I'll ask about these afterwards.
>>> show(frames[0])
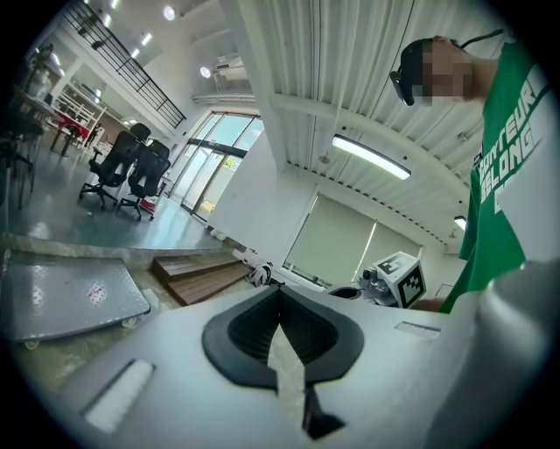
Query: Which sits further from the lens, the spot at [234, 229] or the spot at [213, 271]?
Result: the spot at [234, 229]
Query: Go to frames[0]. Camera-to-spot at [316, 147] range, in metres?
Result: 2.33 meters
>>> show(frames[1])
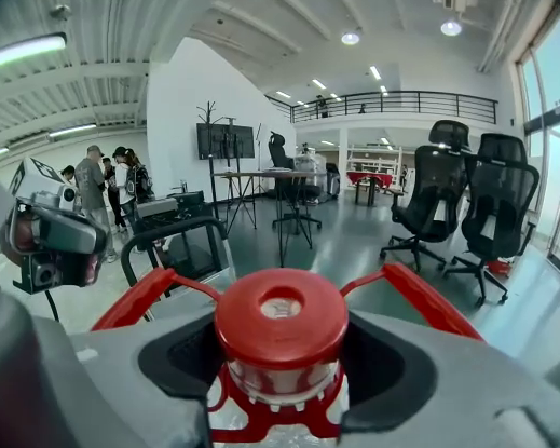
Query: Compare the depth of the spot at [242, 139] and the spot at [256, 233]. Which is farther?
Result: the spot at [242, 139]
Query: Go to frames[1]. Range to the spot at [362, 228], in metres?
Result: 2.11 meters
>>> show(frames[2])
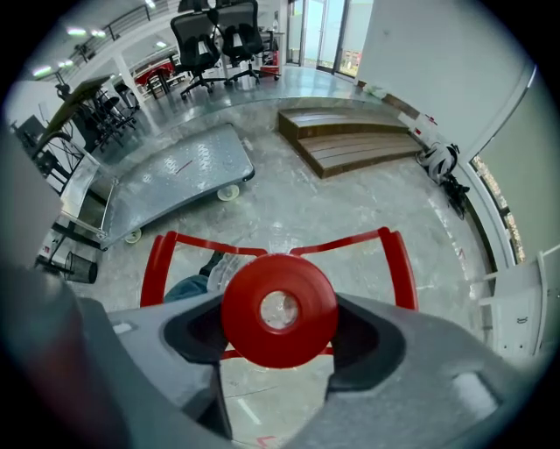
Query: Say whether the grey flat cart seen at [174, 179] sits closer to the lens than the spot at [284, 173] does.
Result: yes
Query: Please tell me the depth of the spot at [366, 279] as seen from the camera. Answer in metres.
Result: 0.59 meters
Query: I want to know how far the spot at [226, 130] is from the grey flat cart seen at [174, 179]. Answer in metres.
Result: 0.51 meters
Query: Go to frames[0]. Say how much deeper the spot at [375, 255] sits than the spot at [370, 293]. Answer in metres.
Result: 2.76 meters
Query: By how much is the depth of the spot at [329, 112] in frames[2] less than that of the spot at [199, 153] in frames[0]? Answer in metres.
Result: 3.65 meters
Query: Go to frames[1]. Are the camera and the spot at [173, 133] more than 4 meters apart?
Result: no
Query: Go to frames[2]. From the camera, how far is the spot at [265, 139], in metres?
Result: 1.02 meters
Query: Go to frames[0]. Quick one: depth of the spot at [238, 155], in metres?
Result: 4.11 meters
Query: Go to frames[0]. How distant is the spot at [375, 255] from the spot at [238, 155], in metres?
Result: 5.08 meters
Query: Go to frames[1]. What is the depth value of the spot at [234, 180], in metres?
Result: 3.49 meters
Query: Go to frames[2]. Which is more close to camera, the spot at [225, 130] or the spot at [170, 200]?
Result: the spot at [170, 200]
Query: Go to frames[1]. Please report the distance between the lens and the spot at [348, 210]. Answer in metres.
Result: 3.04 meters
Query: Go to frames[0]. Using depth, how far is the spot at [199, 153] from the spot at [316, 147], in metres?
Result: 4.76 meters
